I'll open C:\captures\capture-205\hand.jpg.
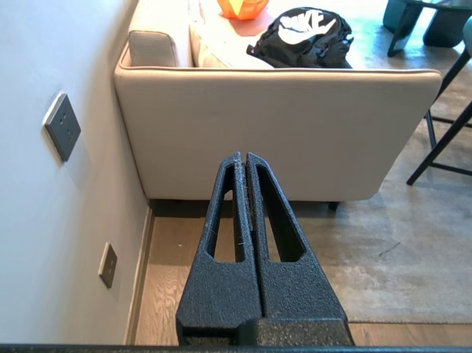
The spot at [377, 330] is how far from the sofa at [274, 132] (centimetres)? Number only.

72.8

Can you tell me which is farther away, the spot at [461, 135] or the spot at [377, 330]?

spot at [461, 135]

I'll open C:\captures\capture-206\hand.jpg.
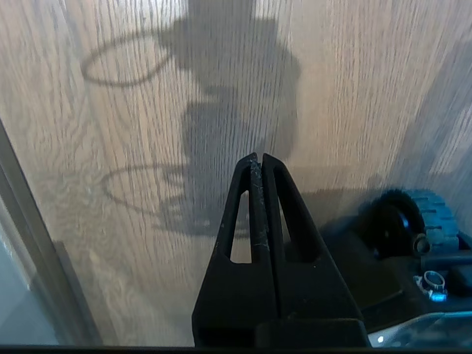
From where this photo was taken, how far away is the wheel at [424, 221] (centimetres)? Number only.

45.2

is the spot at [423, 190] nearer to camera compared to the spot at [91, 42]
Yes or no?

No.

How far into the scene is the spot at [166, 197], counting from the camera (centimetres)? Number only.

51.8

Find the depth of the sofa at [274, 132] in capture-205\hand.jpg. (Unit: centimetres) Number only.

93.4

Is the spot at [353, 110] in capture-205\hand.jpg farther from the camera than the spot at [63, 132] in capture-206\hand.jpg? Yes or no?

Yes.

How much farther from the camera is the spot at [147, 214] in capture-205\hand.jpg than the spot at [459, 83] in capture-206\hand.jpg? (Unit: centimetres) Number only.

76.8

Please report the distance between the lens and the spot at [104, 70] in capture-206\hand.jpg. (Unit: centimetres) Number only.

39.6

